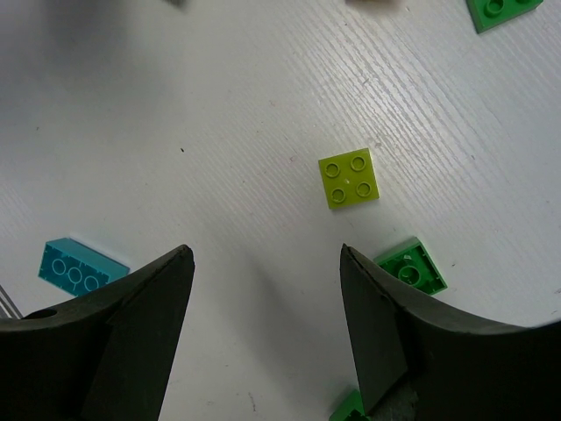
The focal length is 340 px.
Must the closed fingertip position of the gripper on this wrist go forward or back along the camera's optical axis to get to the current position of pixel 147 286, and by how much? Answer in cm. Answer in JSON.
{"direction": "back", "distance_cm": 5.0}

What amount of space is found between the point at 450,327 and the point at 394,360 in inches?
0.84

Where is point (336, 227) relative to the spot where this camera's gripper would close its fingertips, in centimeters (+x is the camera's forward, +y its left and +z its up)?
(8.6, -4.4, 0.8)

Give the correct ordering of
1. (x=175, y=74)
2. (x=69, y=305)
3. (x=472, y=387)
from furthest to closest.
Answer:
1. (x=175, y=74)
2. (x=69, y=305)
3. (x=472, y=387)

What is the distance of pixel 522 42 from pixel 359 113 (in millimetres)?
98

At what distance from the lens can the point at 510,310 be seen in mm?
215

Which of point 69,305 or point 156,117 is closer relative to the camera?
point 69,305

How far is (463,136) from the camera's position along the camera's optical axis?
0.688 ft

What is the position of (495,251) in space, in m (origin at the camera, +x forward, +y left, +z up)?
(0.213, -0.135, -0.022)

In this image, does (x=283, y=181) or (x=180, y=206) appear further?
(x=180, y=206)

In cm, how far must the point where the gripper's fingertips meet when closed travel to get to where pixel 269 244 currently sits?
9.9

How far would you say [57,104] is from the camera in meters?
0.277

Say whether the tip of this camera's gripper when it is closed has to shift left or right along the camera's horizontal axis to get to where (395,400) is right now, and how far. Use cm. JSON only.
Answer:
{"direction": "right", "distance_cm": 3.3}

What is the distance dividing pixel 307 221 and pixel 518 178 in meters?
0.133

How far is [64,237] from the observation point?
292 mm

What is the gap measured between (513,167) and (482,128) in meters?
0.030

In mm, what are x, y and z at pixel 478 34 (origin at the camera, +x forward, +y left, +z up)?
(201, -117, 107)

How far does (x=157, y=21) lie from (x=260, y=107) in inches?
4.00

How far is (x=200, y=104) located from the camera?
248 millimetres

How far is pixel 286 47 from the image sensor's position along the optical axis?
0.749 feet

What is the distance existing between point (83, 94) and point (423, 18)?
0.829 feet

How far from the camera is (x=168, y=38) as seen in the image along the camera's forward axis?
24.7cm

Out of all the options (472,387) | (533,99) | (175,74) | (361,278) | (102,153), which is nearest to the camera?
(472,387)

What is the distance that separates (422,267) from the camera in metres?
0.206

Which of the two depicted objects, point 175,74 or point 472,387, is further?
point 175,74

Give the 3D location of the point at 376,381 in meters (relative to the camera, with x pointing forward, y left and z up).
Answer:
(0.095, -0.027, -0.046)

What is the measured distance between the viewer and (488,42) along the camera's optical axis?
20.0 centimetres
